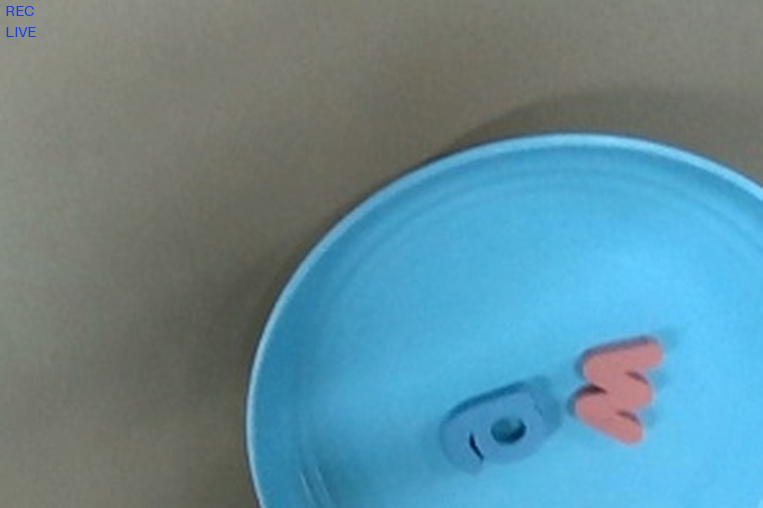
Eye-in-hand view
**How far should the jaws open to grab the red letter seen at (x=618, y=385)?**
about 2.4 cm

